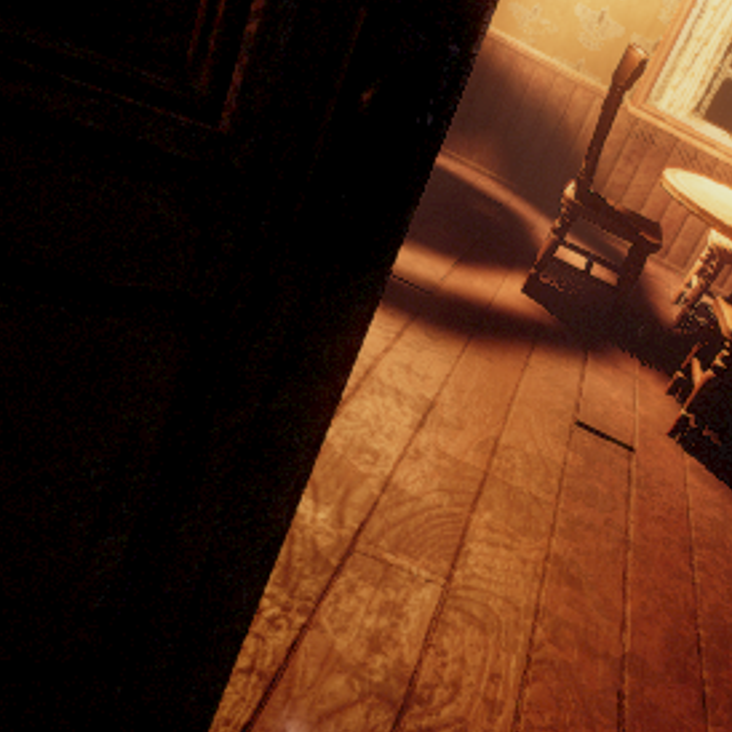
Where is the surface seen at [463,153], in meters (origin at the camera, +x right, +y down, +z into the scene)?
(0.72, -1.46, 6.15)

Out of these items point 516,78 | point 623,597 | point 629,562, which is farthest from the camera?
point 516,78

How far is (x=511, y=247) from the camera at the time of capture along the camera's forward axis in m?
4.87

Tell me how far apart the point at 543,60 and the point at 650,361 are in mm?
2616

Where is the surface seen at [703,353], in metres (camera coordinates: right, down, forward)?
(1.50, -0.06, 3.62)

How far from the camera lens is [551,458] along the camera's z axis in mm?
2838

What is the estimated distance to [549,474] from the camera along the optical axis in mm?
2735

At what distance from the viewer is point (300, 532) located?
2.06 meters

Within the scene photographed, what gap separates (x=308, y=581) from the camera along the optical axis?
193 centimetres

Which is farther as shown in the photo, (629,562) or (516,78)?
(516,78)

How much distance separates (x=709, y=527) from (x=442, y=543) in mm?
1165

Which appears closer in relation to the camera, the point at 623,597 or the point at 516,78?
the point at 623,597

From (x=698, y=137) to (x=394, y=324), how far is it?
3365 mm

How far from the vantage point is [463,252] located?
439cm

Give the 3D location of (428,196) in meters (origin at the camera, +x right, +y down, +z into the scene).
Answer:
(0.39, -0.96, 5.10)

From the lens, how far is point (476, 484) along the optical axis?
8.28 feet

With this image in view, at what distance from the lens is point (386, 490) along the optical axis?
2.34 meters

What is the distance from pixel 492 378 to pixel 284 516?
210cm

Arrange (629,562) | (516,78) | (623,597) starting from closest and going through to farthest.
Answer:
(623,597) → (629,562) → (516,78)

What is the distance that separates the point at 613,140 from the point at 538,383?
3094 millimetres

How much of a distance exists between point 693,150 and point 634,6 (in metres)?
0.97

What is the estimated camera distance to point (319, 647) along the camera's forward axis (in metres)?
1.75
